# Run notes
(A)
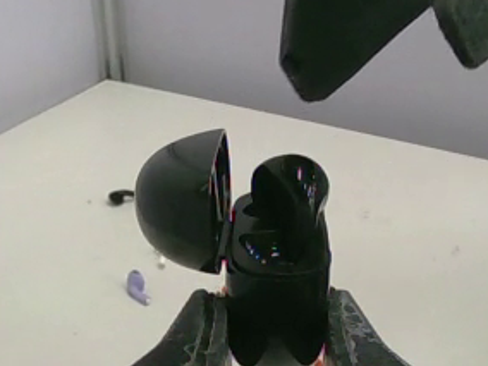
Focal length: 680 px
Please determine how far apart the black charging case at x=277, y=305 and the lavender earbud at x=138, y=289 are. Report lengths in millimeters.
approximately 437 mm

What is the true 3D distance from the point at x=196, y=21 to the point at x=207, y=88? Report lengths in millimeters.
approximately 91 mm

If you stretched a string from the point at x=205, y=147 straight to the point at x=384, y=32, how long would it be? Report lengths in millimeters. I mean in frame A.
approximately 56 mm

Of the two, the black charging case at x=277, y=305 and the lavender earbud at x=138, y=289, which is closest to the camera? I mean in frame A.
the black charging case

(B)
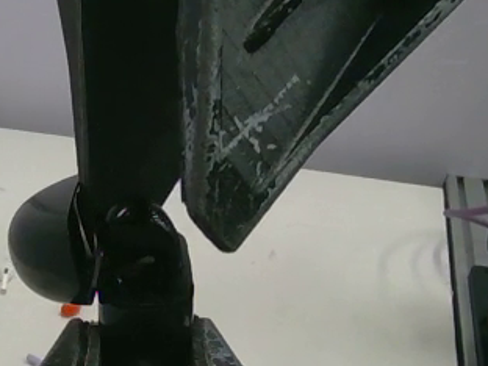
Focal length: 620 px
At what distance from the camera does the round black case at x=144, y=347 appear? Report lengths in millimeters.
approximately 119 mm

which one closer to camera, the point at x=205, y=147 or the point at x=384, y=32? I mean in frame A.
the point at x=205, y=147

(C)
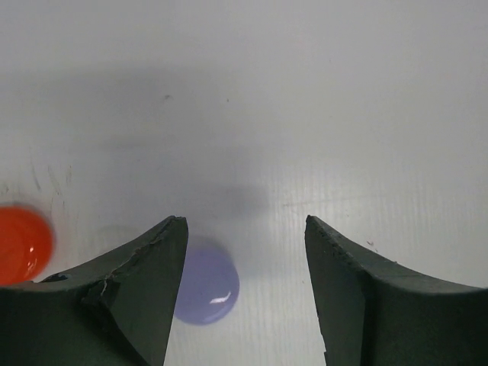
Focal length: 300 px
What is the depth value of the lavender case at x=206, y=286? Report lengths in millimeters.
approximately 187 mm

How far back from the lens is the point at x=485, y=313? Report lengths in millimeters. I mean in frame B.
approximately 544 mm

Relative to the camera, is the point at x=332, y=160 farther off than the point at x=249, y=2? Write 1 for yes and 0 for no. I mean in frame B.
1

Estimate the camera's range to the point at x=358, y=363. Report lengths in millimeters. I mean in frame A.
approximately 97 mm

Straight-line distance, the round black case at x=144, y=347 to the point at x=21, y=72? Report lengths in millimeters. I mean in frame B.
approximately 822 mm

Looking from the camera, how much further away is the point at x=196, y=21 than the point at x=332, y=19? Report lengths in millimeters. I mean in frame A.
approximately 758 mm

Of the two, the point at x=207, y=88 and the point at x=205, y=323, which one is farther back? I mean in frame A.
the point at x=207, y=88

